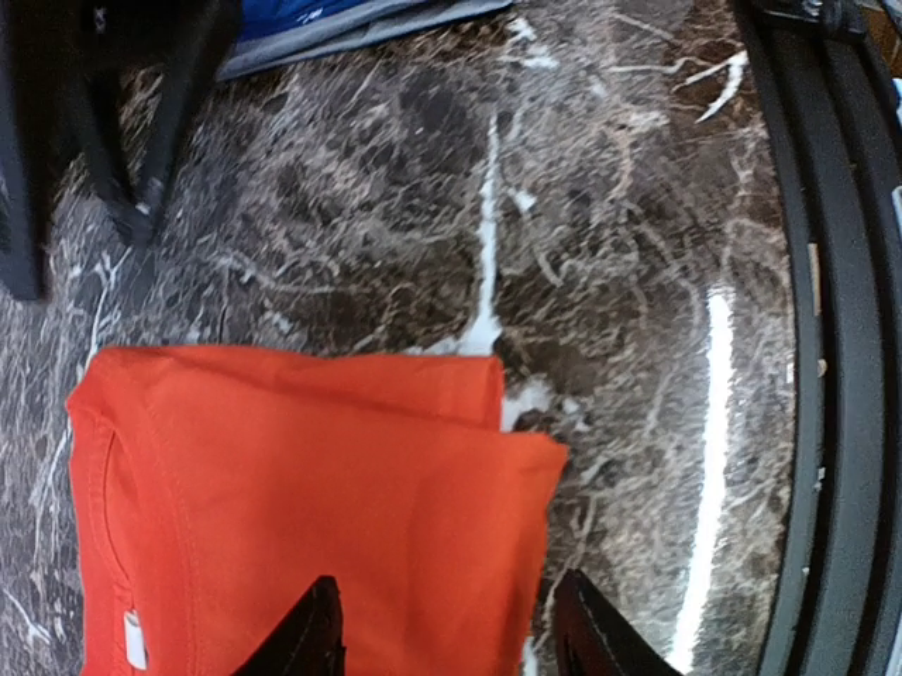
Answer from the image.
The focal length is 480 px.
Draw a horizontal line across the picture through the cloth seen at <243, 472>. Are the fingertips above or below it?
Below
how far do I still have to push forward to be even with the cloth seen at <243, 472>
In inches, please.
2.1 inches
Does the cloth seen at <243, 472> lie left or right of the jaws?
Left
